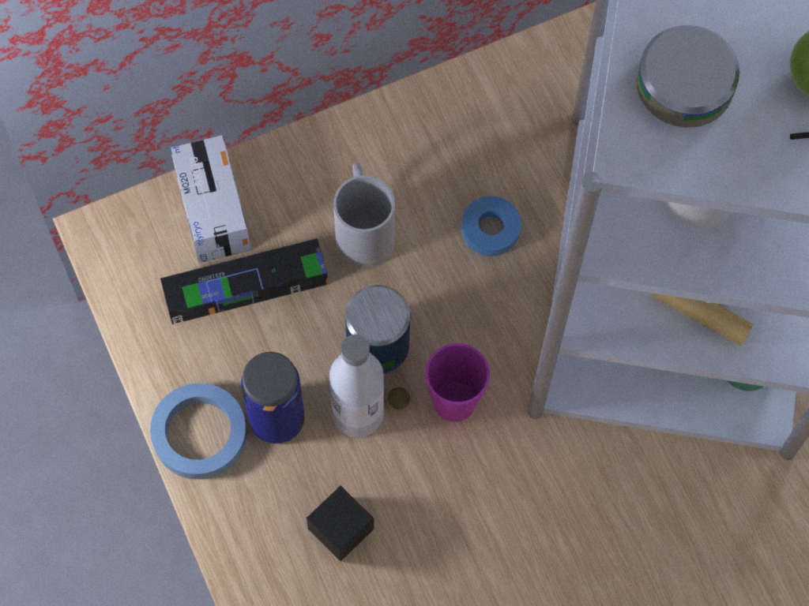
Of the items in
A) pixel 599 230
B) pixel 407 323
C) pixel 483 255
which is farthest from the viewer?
pixel 483 255

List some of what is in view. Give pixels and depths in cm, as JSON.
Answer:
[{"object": "ball", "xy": [398, 398], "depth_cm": 221.5}]

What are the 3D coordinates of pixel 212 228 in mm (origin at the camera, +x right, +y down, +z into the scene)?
(-225, -88, 2240)

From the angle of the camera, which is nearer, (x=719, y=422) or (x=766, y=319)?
(x=766, y=319)

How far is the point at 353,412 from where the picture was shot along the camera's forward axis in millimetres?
2133

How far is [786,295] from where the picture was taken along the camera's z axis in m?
1.819

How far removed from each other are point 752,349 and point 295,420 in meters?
0.521

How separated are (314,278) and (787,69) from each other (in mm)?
760

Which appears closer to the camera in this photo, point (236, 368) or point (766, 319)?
point (766, 319)

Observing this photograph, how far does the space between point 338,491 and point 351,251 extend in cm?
29.6

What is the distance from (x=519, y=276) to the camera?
2.298 meters

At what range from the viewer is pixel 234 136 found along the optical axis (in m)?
2.777

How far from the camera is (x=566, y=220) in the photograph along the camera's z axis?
2.306 meters

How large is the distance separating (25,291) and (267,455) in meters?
0.990

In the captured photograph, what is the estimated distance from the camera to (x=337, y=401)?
6.964ft

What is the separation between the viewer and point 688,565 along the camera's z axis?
7.136ft

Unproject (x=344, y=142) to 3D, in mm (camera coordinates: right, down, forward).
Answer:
(-75, -199, 2359)

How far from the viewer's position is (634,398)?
87.68 inches
